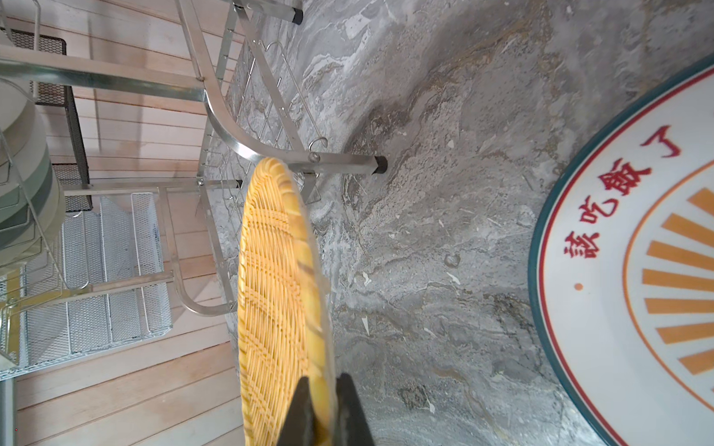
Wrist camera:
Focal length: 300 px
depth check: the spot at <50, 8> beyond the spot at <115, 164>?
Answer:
nope
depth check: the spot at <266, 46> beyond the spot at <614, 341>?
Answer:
yep
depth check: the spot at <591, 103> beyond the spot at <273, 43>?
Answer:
nope
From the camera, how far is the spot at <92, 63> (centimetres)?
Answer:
Looks like 16.8 centimeters.
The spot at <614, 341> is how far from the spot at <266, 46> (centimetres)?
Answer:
It's about 49.7 centimeters.
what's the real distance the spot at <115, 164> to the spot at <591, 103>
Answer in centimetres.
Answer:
91.7 centimeters
